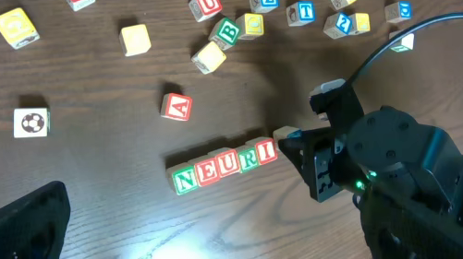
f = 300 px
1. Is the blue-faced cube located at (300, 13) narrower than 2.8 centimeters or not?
no
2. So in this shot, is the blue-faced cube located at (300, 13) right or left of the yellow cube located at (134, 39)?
right
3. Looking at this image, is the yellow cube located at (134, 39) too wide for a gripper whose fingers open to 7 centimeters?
no
